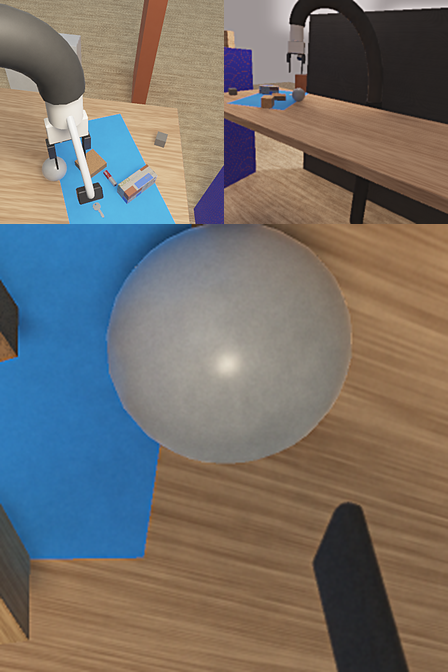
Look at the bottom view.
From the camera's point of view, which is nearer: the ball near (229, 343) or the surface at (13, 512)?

The ball near (229, 343).

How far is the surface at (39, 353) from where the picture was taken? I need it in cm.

28.0 centimeters.

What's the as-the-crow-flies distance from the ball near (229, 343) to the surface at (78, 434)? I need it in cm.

12.3 centimeters.

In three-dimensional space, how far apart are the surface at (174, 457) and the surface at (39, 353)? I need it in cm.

7.9 centimeters.

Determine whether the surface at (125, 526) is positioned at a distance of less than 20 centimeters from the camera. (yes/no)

No.

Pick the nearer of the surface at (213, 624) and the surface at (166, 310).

The surface at (166, 310).

